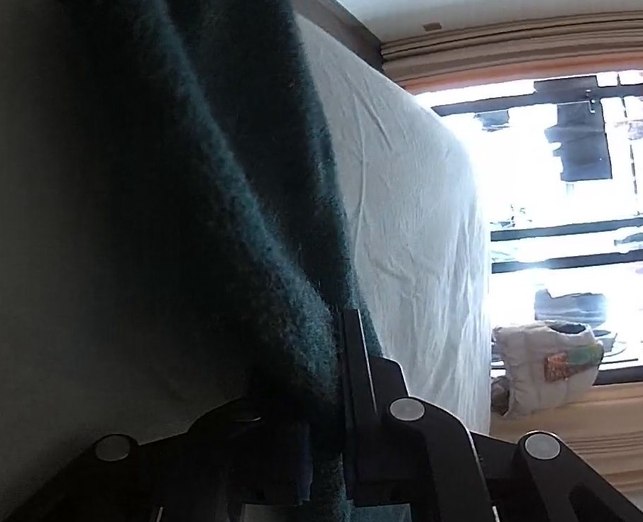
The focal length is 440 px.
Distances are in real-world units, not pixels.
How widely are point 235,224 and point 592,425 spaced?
123.52 inches

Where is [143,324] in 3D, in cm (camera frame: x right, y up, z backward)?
(-6.2, -2.3, -14.5)

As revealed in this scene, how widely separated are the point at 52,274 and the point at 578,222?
3.166 meters

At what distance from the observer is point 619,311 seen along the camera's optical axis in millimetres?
2622

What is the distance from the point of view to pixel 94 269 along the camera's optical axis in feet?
0.429

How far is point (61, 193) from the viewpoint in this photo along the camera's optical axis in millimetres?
120

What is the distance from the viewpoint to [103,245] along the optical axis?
132mm

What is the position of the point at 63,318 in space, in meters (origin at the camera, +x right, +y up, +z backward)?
(-0.082, -0.020, -0.122)

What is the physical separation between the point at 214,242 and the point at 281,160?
2.05 inches

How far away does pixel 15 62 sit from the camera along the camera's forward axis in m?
0.101

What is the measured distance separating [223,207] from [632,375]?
136.24 inches

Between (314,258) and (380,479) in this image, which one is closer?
(380,479)

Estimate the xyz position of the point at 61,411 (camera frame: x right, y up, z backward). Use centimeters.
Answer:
(-8.3, -5.0, -11.7)

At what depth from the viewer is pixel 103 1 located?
0.310 ft

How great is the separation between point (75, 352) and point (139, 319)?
0.027 metres

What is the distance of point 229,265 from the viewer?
0.114 meters

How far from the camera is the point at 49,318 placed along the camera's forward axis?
11.7 cm

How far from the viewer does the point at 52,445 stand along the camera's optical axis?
11.1 centimetres

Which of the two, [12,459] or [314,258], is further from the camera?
[314,258]
